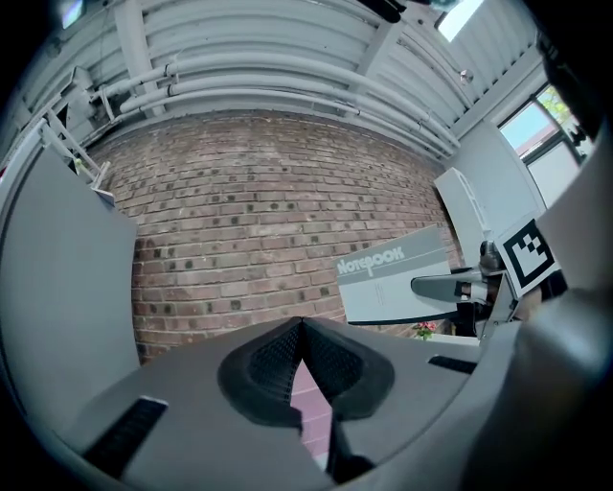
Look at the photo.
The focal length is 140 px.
What depth would a depth sensor at the camera report for the surface at (376, 248)?

Approx. 22.4 cm.

What depth would a depth sensor at the camera report for the surface at (396, 282)?

Approx. 20.6 cm.

What depth would a depth sensor at the camera report for the surface at (351, 255)?

Approx. 25.4 cm.

What depth would a depth sensor at the camera report for the surface at (317, 368)?

Approx. 8.3 cm.

What depth would a depth sensor at the camera report for the surface at (218, 221)?

Approx. 57.2 cm.

What depth would a depth sensor at the camera report for the surface at (229, 206)?

Approx. 60.3 cm.

Using depth, how far is the surface at (351, 255) from the surface at (376, 248)?

Approx. 4.7 cm.

